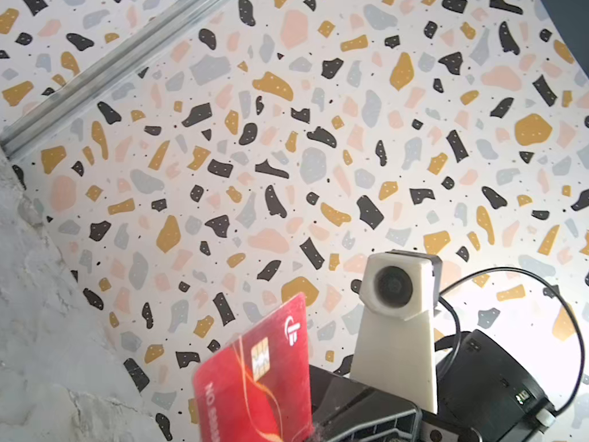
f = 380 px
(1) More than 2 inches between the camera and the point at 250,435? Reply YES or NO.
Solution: YES
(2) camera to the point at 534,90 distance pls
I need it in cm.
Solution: I'd say 70.9 centimeters.
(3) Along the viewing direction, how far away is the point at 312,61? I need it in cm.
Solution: Its depth is about 68.8 centimeters.
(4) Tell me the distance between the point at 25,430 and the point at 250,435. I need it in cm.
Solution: It's about 36.8 centimeters.
